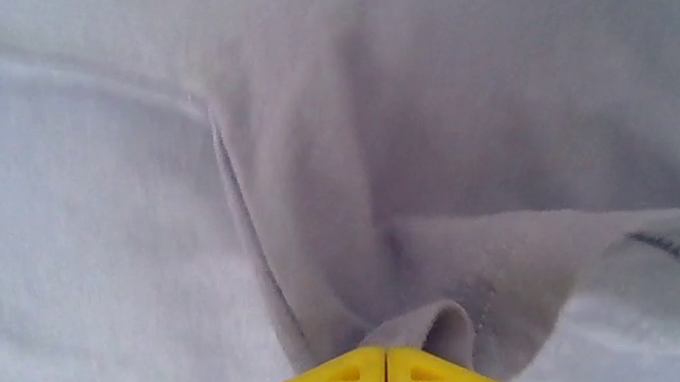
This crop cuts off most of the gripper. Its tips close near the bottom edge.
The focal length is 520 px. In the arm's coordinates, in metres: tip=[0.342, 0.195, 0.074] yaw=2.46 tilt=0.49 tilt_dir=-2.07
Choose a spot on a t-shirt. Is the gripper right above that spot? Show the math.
T-shirt: pixel (357, 54)
Spot straight below the gripper: (402, 308)
Error right in the picture ≈ -0.013 m
Error up in the picture ≈ 0.075 m
Picture right, in the arm's axes = (cos(yaw), sin(yaw)) = (cos(2.46), sin(2.46)) = (-0.777, 0.630)
Picture up, in the arm's axes = (-sin(yaw), cos(yaw)) = (-0.630, -0.777)
Move = error right * picture right + error up * picture up = -0.013 * (-0.777, 0.630) + 0.075 * (-0.630, -0.777) = (-0.037, -0.066) m
New position = tip + move = (0.342, 0.195) + (-0.037, -0.066) = (0.305, 0.129) m
Length of the move = sqrt((-0.037)^2 + (-0.066)^2) = 0.076 m
Lined up (within 0.02 m)? 0.076 >= 0.02, so no
